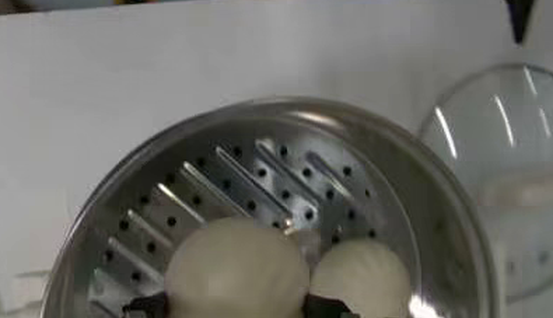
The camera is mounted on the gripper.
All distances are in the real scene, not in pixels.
**Question:** Compute the norm of the vector from point <419, 59> to point <314, 119>. A rough figure will do. Reply in plain English.
**Answer:** Measured in 3D, the distance from point <419, 59> to point <314, 119> is 29 centimetres.

**Question:** I'd like to know the distance between point <93, 303> and point <359, 184>. A rough figure will do. Reply in plain English.
**Answer:** A straight line from point <93, 303> to point <359, 184> would be 22 centimetres long.

**Question:** Depth reading at point <380, 216>? A rough figure will do. Reply in plain English.
**Answer:** Point <380, 216> is at a depth of 38 centimetres.

**Question:** Is it point <359, 184> or point <296, 23> that's closer to the camera? Reply in plain English.
**Answer:** Looking at point <359, 184> and point <296, 23>, the camera sits closer to point <359, 184>.

**Question:** Between point <380, 216> and point <300, 116>, what's the distance? A rough figure will do. Reply in plain English.
**Answer:** The segment joining point <380, 216> and point <300, 116> has a length of 11 centimetres.

**Question:** Which is more close to camera, point <419, 59> or point <314, 119>? Reply in plain English.
**Answer:** From the camera's viewpoint, the closer of point <419, 59> and point <314, 119> is point <314, 119>.

**Question:** Estimate the camera's range to point <300, 116>. A rough figure will do. Reply in plain English.
**Answer:** The distance between the lens and point <300, 116> is 33 centimetres.

**Question:** depth from camera for point <93, 303>
A rough figure will do. Reply in plain English.
**Answer:** Seen from the camera, point <93, 303> lies at a depth of 29 centimetres.

